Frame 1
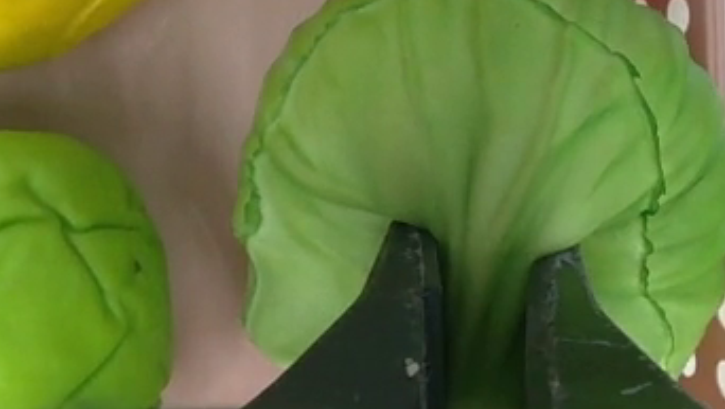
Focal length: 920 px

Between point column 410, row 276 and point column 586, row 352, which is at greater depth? point column 410, row 276
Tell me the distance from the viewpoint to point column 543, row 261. 0.127 metres
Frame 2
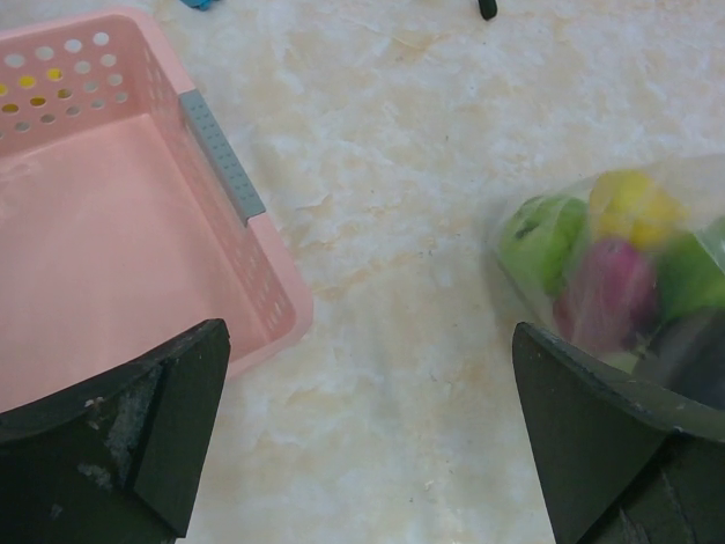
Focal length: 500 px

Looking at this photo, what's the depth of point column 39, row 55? 0.266 metres
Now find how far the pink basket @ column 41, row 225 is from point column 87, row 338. 0.078 metres
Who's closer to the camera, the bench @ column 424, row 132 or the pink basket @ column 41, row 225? the pink basket
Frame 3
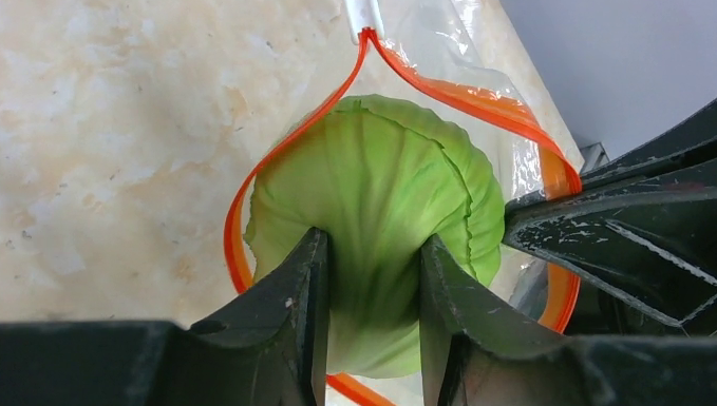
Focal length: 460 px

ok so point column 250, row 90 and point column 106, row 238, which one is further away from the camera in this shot point column 250, row 90
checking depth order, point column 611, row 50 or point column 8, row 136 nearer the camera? point column 8, row 136
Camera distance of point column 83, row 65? 0.246 metres
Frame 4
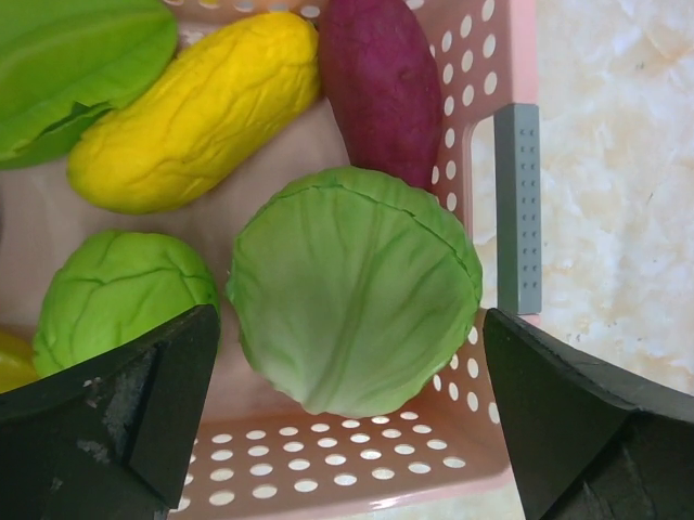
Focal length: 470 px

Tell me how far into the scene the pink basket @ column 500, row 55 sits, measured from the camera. 0.177 metres
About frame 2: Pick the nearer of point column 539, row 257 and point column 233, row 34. point column 539, row 257
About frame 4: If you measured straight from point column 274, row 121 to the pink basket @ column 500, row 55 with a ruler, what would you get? 0.096 metres
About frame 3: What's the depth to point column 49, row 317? 0.213 metres
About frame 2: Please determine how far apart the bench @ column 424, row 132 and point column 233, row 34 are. 0.165 metres
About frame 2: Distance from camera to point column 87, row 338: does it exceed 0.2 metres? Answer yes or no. yes
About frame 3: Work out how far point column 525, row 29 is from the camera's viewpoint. 0.623 metres
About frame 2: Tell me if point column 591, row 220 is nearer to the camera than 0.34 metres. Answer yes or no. yes
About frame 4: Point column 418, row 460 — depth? 0.189 metres
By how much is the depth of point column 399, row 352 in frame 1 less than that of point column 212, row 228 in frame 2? 0.225 metres
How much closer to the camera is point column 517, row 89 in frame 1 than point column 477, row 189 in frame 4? 0.131 metres
